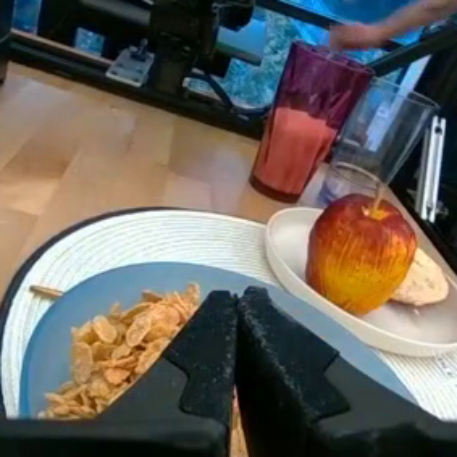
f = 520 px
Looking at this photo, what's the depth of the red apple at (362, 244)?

37.5 centimeters

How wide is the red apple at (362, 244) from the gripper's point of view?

7.6 centimeters

